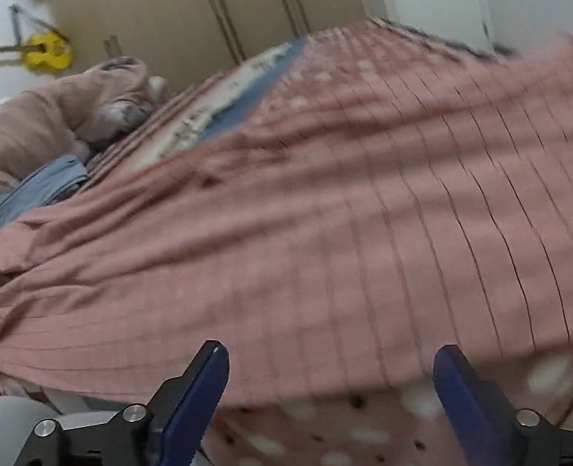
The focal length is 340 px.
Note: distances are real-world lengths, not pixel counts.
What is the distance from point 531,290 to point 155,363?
7.64 inches

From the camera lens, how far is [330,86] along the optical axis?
1.272 feet

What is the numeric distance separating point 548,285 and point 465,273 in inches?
1.49

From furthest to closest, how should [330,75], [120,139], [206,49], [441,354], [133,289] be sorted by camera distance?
[206,49] > [120,139] > [330,75] > [133,289] > [441,354]

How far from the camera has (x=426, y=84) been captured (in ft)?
0.822

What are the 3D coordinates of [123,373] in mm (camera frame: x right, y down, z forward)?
(-106, 85, 181)

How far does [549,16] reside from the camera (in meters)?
1.235

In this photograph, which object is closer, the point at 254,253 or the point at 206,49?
the point at 254,253

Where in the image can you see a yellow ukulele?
(41, 52)

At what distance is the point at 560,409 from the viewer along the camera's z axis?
0.120 meters

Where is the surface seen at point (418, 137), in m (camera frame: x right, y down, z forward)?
(0.072, -0.055, 0.172)

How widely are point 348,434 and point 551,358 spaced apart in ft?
0.351

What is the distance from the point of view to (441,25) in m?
2.162

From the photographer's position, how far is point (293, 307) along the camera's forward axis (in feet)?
0.502

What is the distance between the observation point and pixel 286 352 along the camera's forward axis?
5.69 inches

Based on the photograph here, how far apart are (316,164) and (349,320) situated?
9.4cm

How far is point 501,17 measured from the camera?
183.4cm

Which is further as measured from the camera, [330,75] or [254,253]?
[330,75]
